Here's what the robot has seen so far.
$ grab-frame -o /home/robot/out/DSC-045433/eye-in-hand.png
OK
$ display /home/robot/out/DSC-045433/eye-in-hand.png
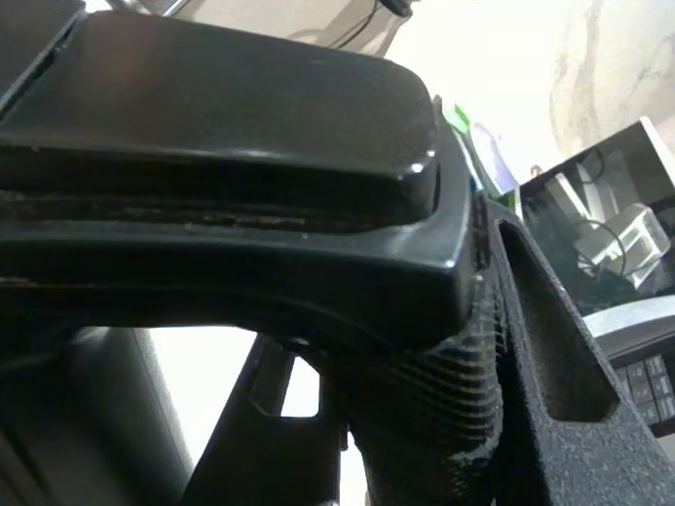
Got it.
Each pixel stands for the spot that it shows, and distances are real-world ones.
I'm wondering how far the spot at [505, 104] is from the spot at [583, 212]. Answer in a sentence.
I'd say 0.71 m.
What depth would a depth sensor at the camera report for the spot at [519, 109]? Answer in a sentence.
I'd estimate 1.36 m.
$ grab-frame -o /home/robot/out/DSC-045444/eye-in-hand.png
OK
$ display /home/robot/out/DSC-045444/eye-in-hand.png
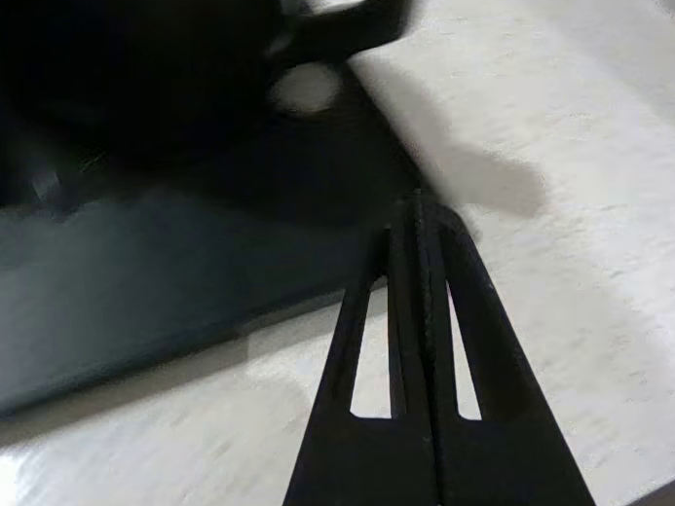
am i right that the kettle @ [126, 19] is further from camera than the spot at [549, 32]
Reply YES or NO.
NO.
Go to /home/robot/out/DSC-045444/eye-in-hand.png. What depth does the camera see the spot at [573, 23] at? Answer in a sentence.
I'd estimate 0.40 m.
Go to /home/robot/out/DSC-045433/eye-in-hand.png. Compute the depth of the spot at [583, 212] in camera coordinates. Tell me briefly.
Roughly 0.71 m from the viewpoint.
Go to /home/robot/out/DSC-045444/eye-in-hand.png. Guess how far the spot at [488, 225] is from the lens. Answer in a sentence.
That's 0.30 m.
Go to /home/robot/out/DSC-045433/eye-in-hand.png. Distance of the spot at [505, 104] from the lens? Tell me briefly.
About 1.36 m.
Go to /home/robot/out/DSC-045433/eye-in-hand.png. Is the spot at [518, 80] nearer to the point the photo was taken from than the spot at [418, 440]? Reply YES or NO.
NO.
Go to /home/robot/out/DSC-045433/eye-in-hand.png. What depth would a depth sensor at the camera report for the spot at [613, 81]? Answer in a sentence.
The camera is 1.30 m from the spot at [613, 81].
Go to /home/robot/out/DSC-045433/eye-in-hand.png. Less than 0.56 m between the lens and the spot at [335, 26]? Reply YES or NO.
NO.
